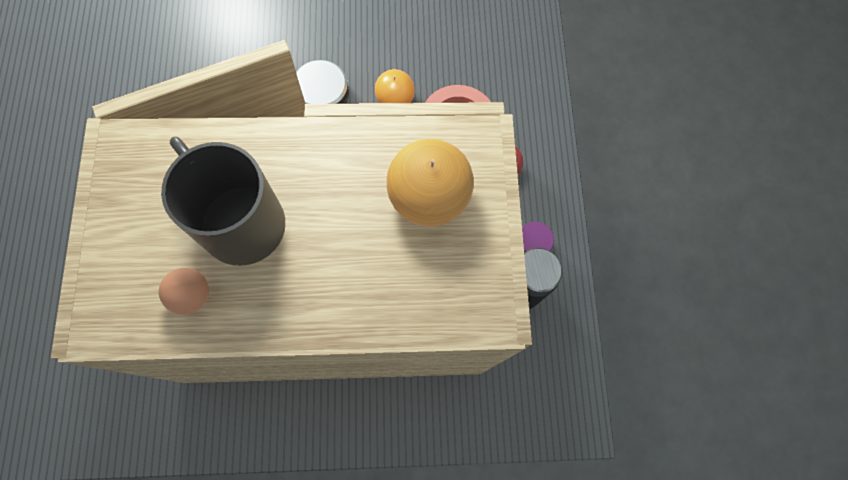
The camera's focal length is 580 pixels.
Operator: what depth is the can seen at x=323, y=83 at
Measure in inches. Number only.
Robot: 35.0
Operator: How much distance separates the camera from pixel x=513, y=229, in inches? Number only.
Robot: 21.4
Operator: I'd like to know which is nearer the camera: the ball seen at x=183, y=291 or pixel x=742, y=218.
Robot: ball seen at x=183, y=291
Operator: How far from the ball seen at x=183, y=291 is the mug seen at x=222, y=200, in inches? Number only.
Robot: 3.9
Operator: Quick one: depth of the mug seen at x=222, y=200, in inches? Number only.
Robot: 21.2
